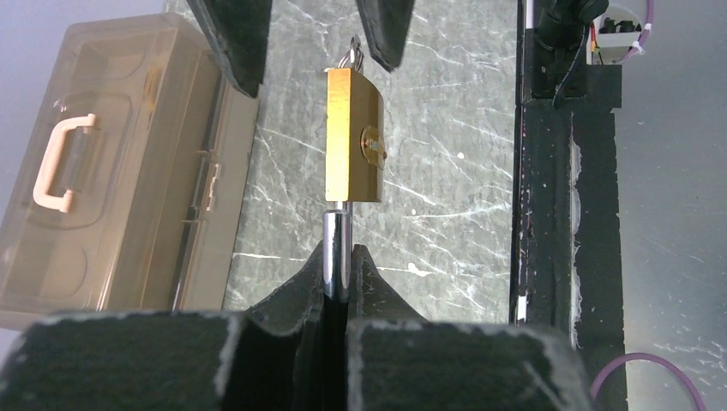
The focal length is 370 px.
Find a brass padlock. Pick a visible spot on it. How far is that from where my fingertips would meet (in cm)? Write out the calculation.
Where the fingertips would meet: pixel (347, 251), depth ≈ 14.9 cm
Brass padlock: pixel (354, 123), depth ≈ 12.3 cm
Ahead = object depth - fingertip depth = 12.3 - 14.9 = -2.6 cm
Right of the fingertips ≈ 0.3 cm
Down from the fingertips ≈ -4.5 cm
Total distance = √(ahead² + right² + down²) = √((-2.6)² + 0.3² + (-4.5)²) = 5.2 cm
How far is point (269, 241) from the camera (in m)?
0.582
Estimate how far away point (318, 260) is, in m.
0.117
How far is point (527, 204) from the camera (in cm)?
49.6
